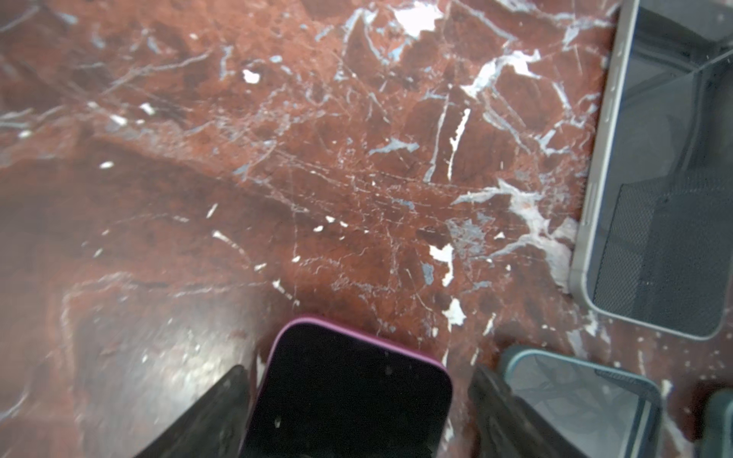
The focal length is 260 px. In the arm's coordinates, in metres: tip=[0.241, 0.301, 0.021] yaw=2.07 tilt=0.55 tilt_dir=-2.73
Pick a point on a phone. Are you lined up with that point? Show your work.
Phone: at (355, 396)
Going straight down, the gripper lands at: (353, 370)
Offset right in the image ≈ 0.001 m
Offset up in the image ≈ -0.009 m
Image right, in the arm's axes = (cos(yaw), sin(yaw)) = (cos(2.07), sin(2.07)) = (-0.479, 0.878)
Image up, in the arm's axes = (-sin(yaw), cos(yaw)) = (-0.878, -0.479)
Move = offset right * image right + offset up * image up = 0.001 * (-0.479, 0.878) + (-0.009) * (-0.878, -0.479) = (0.007, 0.005) m
Goal = tip + move = (0.241, 0.301) + (0.007, 0.005) = (0.248, 0.306) m
Distance to move = sqrt(0.007^2 + 0.005^2) = 0.009 m
Lined up (within 0.02 m)? 0.009 < 0.02, so yes
